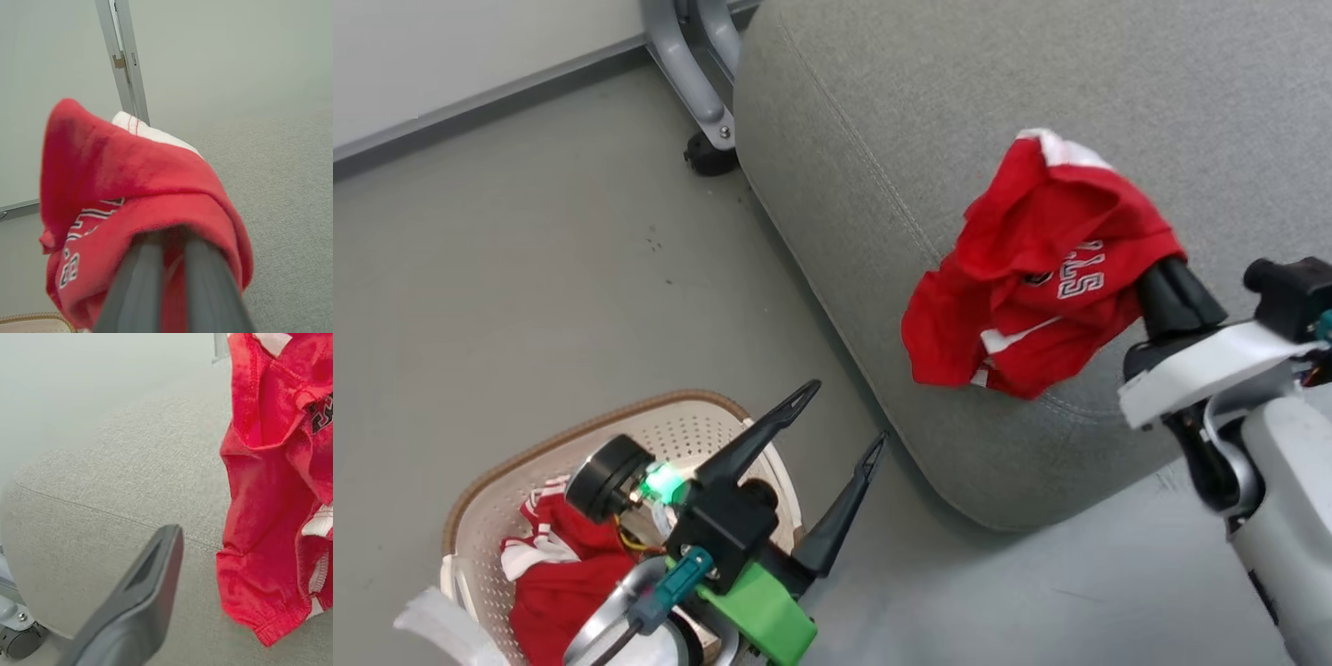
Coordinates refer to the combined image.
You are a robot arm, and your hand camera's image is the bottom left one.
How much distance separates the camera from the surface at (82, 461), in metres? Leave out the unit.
0.512
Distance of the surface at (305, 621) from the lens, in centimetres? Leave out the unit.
32.6
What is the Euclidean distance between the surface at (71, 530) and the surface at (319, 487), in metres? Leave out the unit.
0.308
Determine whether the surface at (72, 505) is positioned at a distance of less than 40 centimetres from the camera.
No.
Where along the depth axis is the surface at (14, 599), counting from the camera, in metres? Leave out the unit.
0.740
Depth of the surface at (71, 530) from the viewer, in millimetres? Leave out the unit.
467
